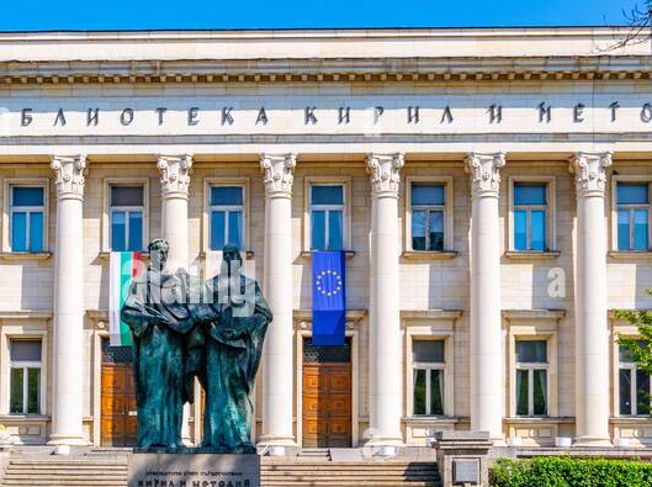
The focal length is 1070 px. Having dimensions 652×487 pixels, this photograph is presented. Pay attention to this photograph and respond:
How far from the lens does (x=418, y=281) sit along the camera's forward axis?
41.3 metres

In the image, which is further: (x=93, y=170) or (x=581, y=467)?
(x=93, y=170)

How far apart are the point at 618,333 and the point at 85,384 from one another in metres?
19.8

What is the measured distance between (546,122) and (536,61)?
89.8 inches

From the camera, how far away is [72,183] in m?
39.4

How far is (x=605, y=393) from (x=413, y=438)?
7012mm

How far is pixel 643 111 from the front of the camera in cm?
4153

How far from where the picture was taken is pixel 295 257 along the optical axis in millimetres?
40647

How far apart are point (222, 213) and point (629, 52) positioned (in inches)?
622

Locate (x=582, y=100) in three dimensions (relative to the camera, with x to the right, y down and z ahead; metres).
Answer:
(9.24, -5.14, 41.45)

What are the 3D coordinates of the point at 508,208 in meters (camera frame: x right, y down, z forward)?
(6.77, -1.23, 41.94)

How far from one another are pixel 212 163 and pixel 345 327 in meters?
7.98

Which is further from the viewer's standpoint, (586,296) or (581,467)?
(586,296)

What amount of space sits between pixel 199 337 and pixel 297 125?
20230 mm

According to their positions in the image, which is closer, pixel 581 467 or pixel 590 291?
pixel 581 467

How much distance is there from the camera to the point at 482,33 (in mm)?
42281

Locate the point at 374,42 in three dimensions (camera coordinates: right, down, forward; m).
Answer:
(1.72, -7.59, 42.25)

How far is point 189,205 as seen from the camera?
134ft

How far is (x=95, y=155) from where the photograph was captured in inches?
1564

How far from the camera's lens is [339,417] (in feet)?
133

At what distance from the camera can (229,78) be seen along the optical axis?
40214 millimetres
